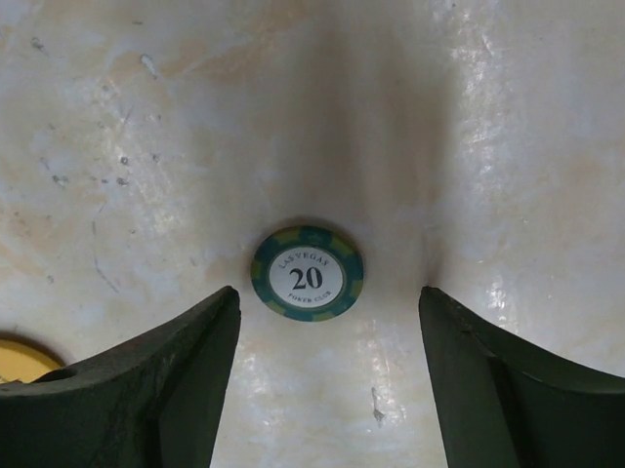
**What does the green chip measure across?
A: 4.0 centimeters
B: 2.5 centimeters**
A

**What depth would a depth sensor at the camera report for the green chip?
A: 14.9 centimeters
B: 30.9 centimeters
C: 64.4 centimeters
D: 7.1 centimeters**
A

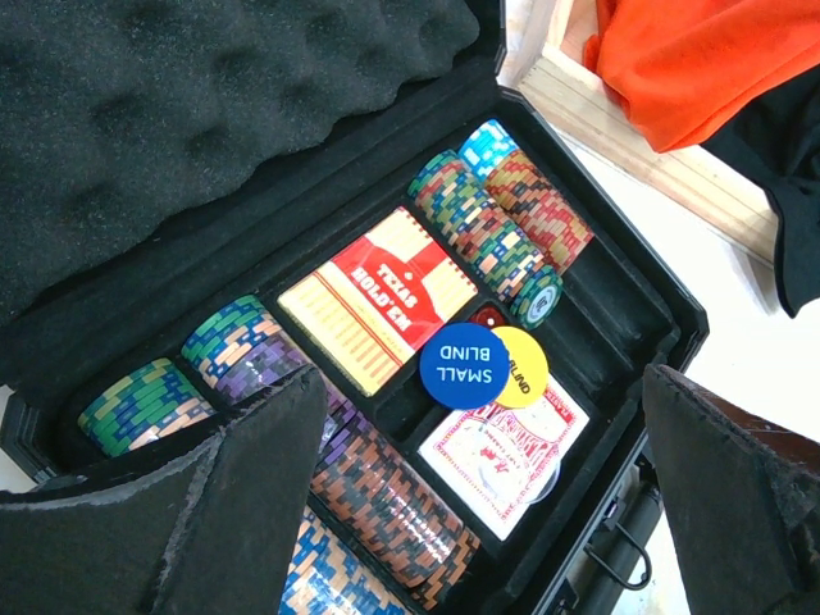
**What does the blue disc located at <464, 352> measure across?
A: 8.4 centimeters
B: 4.7 centimeters**
B

**What depth would a depth sensor at the camera report for the blue disc located at <464, 352>?
A: 18.3 centimeters
B: 29.9 centimeters**
B

